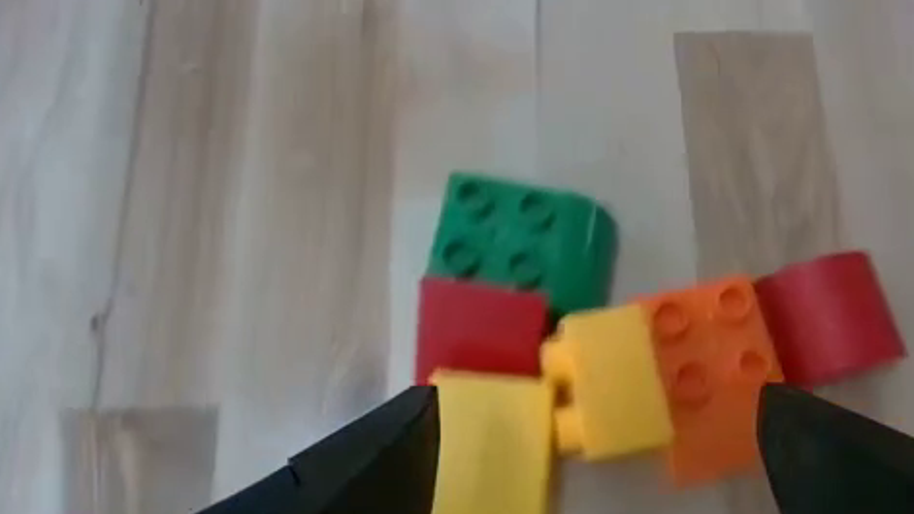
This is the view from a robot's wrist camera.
If this photo were rotated 90 degrees clockwise, would the green block at (522, 235) end up above or below the orange block at (717, 359)? above
If this camera image were flipped horizontally twice, which side of the orange block at (717, 359) would the green block at (522, 235) be on: right or left? left
If objects were handed over in order from the top of the image to the bottom, which of the green block at (522, 235) or the orange block at (717, 359) would be handed over first? the green block
